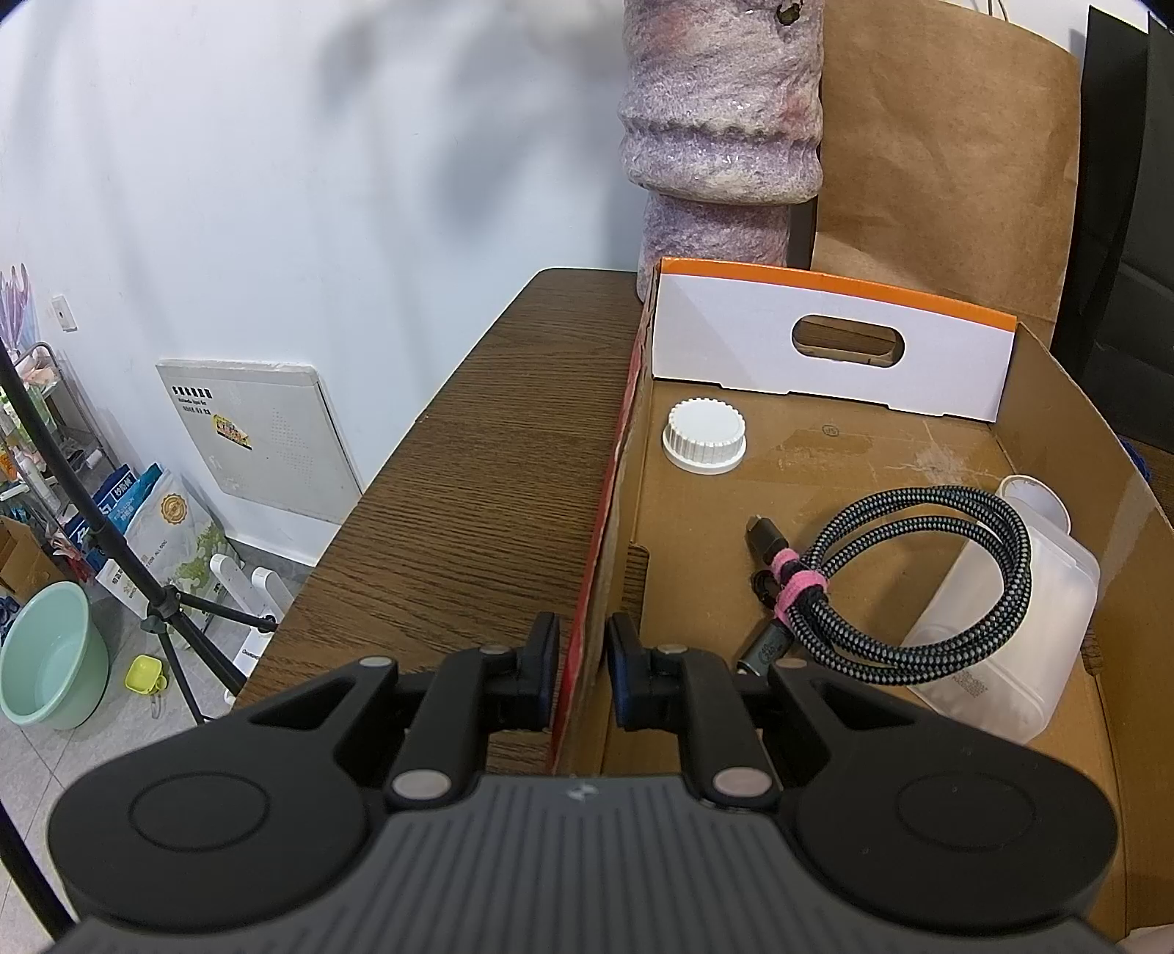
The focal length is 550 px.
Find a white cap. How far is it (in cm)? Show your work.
Location: (704, 434)
Edge pixels: (662, 436), (745, 436)
Span in pixels = 745 - 662 = 83 px
Real span: about 3.9 cm
Depth = focal length * real span / span in pixels = 550 * 3.9 / 83 = 25.8 cm
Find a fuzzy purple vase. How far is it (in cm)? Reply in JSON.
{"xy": [720, 132], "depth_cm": 24.5}
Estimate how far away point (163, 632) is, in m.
0.520
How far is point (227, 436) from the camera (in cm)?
79.1
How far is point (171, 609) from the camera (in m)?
0.513
